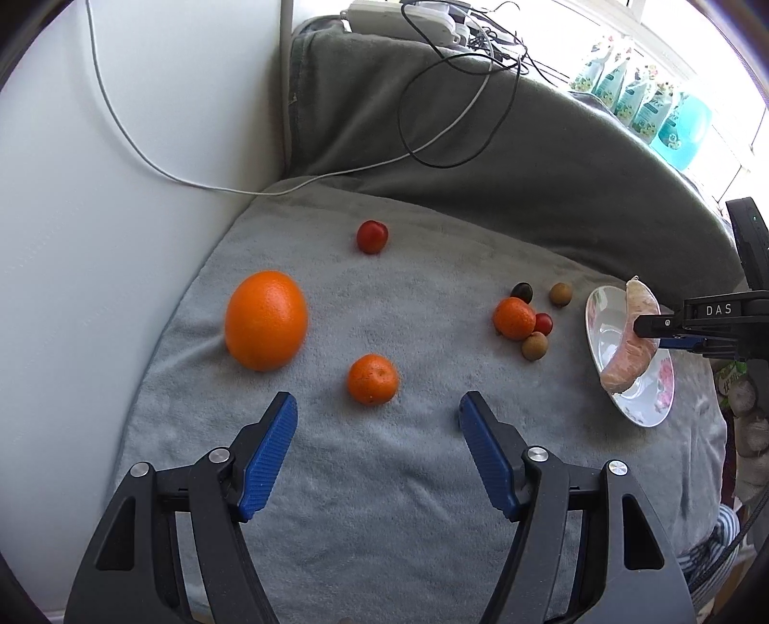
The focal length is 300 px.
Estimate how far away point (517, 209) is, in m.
0.338
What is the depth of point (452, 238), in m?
0.317
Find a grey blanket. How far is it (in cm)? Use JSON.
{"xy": [380, 523], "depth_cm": 16.8}
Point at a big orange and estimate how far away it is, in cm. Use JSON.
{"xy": [265, 319], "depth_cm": 18.5}
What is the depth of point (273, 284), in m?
0.197
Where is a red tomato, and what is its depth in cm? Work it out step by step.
Location: (372, 234)
Edges: (366, 253), (377, 221)
Span in pixels = √((377 - 366)² + (253 - 221)²) = 34 px
Actual span ≈ 3.3 cm
Depth = focal length · actual span / span in pixels = 300 · 3.3 / 34 = 29.1 cm
